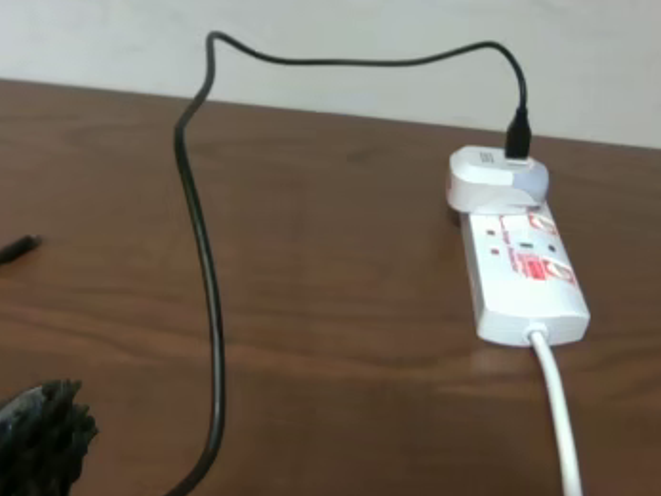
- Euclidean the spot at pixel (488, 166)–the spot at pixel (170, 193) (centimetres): 23.2
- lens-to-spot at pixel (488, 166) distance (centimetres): 40.9
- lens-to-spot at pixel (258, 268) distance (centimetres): 39.8
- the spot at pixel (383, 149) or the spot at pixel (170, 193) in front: spot at pixel (170, 193)
